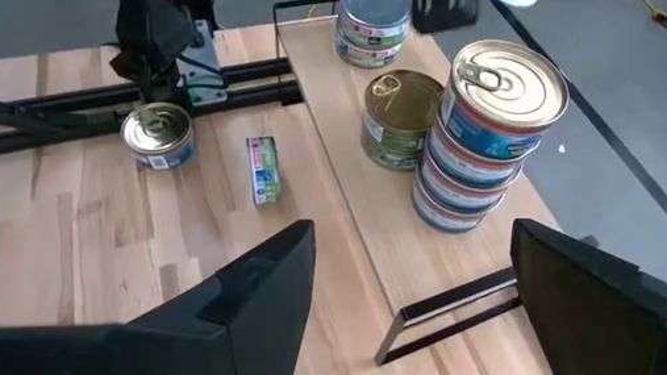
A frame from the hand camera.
Along the line the hand is pointing, how far ahead of the fingertips does the green-labelled tuna tin near 404,92 lie?
33.2 centimeters forward.
So if I just push forward from here, do I pass within 1 centimeter of the green-labelled tuna tin near 404,92? Yes or no?
No.
